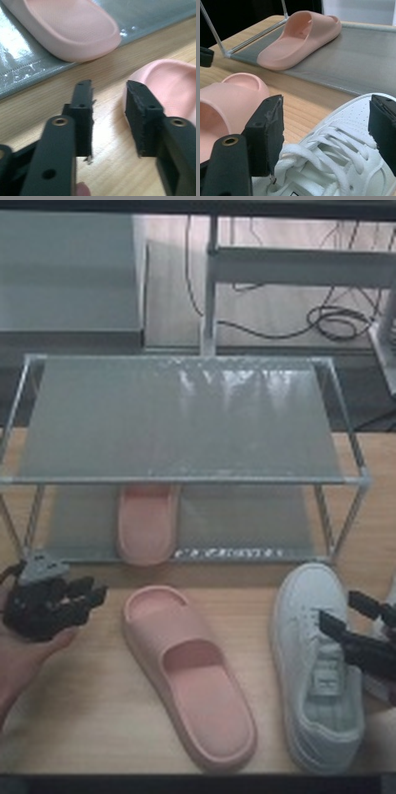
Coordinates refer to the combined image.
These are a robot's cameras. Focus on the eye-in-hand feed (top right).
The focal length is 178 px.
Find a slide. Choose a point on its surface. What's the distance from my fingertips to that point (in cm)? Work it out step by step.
Where the fingertips would meet: at (325, 108), depth ~ 11.2 cm
Slide: at (302, 38), depth ~ 42.1 cm
Ahead = object depth - fingertip depth = 42.1 - 11.2 = 30.9 cm
Right of the fingertips ~ -3.0 cm
Down from the fingertips ~ -14.6 cm
Straight-line distance = sqrt(ahead**2 + right**2 + down**2) = sqrt(30.9**2 + (-3.0)**2 + (-14.6)**2) = 34.3 cm
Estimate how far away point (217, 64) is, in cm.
45.6
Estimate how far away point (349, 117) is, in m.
0.189
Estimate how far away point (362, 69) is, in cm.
34.6
